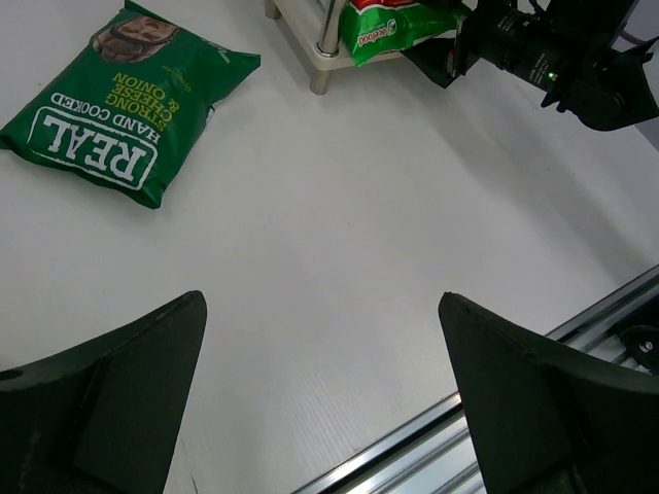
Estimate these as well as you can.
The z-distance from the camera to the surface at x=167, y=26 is 18 inches.
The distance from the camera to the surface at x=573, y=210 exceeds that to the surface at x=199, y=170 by 4 inches.
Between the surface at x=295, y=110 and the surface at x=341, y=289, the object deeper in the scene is the surface at x=295, y=110.
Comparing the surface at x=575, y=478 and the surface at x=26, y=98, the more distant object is the surface at x=26, y=98.
